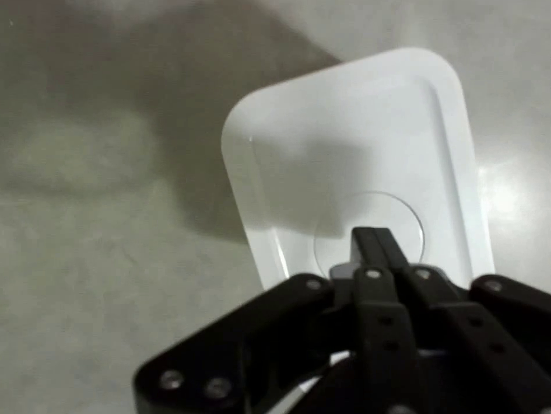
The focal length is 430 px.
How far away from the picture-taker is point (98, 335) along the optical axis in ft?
1.345

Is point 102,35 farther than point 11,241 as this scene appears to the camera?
No

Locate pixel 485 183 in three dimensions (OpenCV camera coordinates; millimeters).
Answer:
(173, -19, 343)

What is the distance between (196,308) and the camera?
1.296 ft

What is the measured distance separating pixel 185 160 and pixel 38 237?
0.152 meters

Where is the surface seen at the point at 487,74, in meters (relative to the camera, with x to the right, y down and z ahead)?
(0.164, -0.102, 0.322)

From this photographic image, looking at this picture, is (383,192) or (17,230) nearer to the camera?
(383,192)

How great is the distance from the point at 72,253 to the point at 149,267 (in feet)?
0.227

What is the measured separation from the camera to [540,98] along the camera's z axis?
32.3 centimetres

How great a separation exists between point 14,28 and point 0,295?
23.3 cm

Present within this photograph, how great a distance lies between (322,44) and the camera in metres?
0.327

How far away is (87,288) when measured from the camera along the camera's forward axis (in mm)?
398

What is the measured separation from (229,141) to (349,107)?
0.054m

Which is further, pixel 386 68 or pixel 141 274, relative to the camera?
pixel 141 274

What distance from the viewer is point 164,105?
13.74 inches

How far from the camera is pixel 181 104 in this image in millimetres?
348

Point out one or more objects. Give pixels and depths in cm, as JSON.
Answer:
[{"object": "button", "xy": [384, 214], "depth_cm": 19.3}]

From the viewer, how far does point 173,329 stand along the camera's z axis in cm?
40.3
